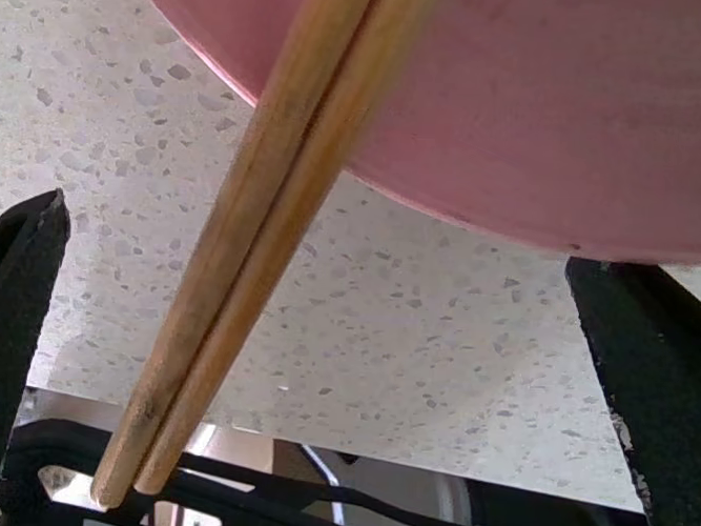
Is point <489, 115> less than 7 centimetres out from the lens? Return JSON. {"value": false}
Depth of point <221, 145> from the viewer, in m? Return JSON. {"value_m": 0.141}
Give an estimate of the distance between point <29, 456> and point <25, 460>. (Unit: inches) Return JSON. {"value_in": 0.1}
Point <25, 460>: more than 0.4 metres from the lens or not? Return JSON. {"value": false}
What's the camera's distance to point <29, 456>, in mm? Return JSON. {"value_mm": 259}
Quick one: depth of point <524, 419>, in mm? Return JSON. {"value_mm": 230}
